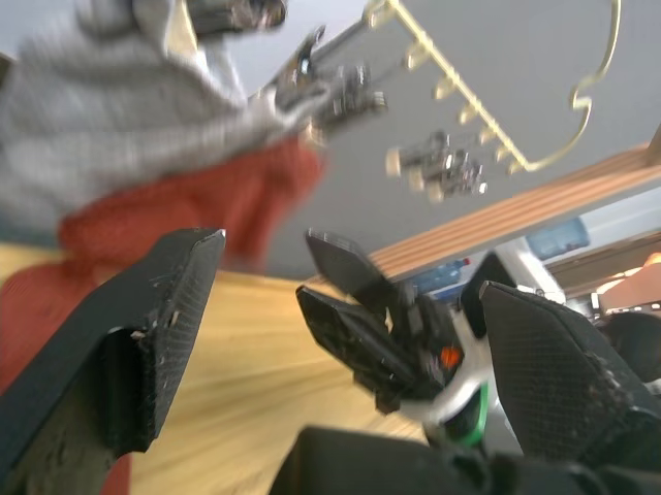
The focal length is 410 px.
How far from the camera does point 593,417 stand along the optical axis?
62 mm

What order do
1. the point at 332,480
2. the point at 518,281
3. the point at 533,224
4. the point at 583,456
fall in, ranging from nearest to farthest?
the point at 332,480 → the point at 583,456 → the point at 518,281 → the point at 533,224

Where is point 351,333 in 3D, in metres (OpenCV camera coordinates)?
(0.010, 0.040, 0.185)

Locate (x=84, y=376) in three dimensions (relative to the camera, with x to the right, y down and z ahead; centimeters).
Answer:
(-3.3, 1.7, 5.3)

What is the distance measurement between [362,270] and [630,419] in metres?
0.16

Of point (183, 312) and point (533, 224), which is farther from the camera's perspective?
point (533, 224)

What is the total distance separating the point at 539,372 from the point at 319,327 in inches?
4.95

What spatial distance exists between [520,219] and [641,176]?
18.6 cm

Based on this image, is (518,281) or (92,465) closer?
(92,465)

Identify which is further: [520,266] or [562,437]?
[520,266]

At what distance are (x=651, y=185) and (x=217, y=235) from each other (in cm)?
75.9

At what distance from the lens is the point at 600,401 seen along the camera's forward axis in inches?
2.40

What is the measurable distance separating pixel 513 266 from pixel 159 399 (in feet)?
0.60

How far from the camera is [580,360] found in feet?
0.22

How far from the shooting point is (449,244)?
0.70 meters

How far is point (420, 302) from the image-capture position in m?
0.21

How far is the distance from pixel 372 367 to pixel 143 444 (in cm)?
14.2

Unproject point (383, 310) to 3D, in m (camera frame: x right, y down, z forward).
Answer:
(0.028, 0.033, 0.211)

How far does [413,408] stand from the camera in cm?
20.8

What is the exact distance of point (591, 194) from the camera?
64.2 cm

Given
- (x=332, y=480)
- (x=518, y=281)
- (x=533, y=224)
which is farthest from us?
(x=533, y=224)

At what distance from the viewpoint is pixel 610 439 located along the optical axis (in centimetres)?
5.9

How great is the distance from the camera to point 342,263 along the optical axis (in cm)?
21.5
